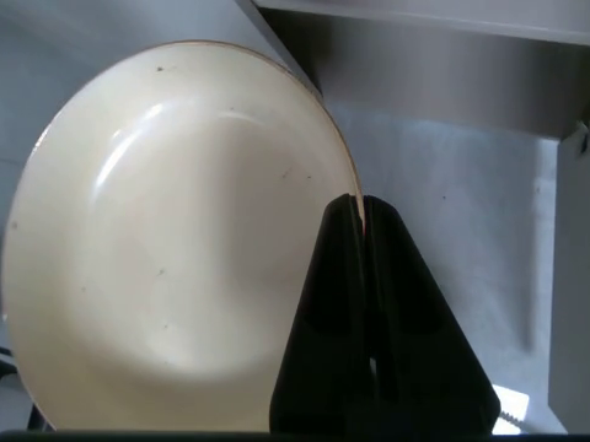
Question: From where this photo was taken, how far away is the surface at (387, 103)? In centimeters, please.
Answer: 63.6

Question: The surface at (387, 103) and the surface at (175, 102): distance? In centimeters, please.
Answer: 52.2

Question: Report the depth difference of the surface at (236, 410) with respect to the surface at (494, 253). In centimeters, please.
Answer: -55.4

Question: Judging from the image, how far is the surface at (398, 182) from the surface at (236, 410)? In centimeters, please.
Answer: 68.1

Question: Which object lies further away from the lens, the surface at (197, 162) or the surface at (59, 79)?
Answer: surface at (59, 79)

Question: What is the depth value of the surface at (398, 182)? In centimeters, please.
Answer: 77.6

